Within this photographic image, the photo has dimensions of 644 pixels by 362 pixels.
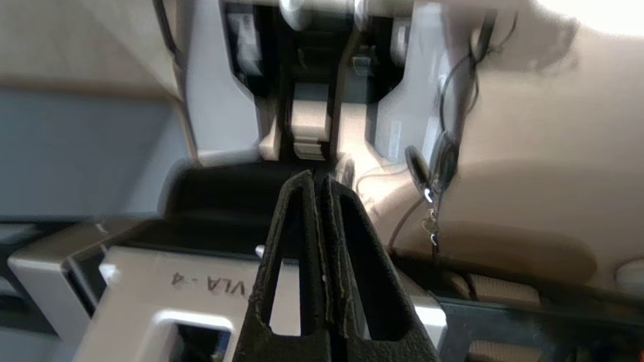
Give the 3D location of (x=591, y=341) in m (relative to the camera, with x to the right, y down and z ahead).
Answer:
(0.192, 0.116, 0.351)

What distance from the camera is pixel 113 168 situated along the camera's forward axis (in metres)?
1.204

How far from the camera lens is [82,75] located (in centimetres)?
138.6

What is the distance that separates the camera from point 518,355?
37.5 cm

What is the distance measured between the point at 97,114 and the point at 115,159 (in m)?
0.205

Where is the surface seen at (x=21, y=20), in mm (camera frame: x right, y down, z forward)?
(-846, -452, 1272)

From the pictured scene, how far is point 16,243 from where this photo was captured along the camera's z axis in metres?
0.382

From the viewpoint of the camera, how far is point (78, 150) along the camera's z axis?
1.230 meters

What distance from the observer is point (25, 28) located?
4.227ft

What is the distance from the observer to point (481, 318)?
359mm

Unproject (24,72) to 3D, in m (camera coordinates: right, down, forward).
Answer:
(-0.913, -0.334, 1.380)

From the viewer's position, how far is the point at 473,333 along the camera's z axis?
0.370 m

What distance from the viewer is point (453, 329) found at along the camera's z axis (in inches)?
14.58
